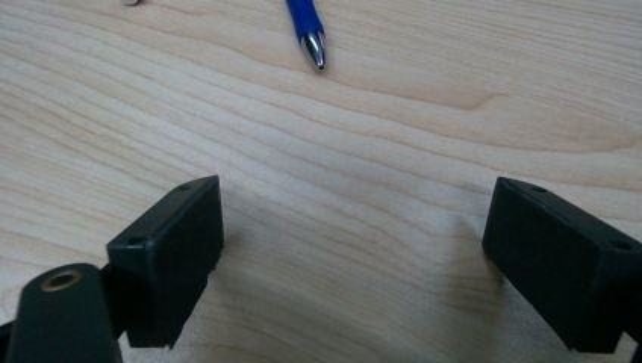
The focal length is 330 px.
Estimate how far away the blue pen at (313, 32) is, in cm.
13.4
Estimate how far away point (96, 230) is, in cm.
10.4
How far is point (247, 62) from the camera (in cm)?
13.7
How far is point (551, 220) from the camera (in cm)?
6.7
